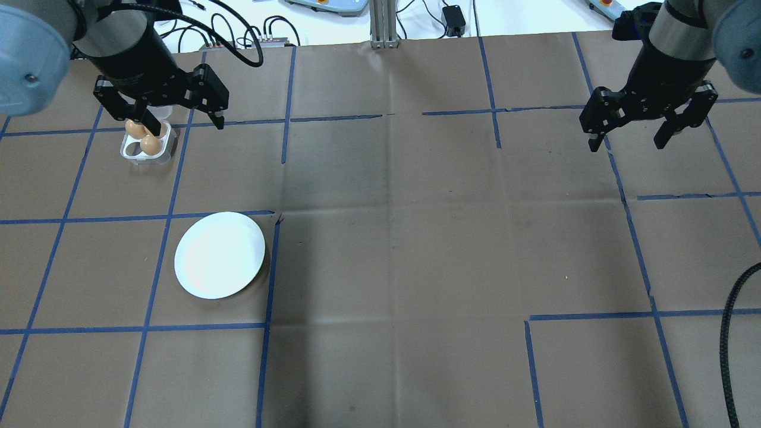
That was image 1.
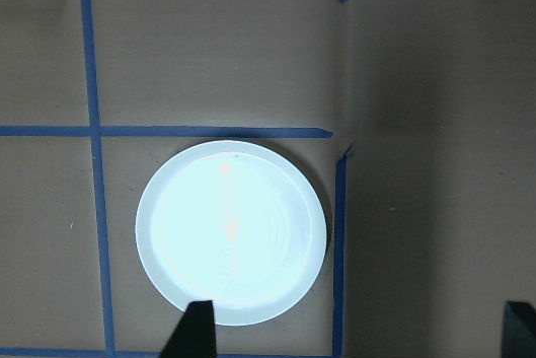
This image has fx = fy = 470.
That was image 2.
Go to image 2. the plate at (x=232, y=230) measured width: 18.4 centimetres
